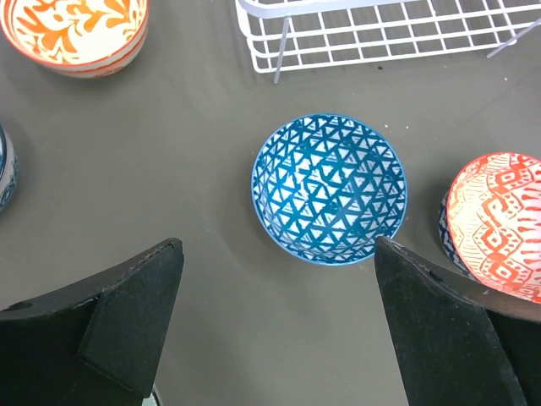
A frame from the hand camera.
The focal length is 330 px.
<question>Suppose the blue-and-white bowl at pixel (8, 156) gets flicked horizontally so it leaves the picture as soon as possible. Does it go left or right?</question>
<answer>Left</answer>
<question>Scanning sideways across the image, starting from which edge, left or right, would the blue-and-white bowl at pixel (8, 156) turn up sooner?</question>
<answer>Left</answer>
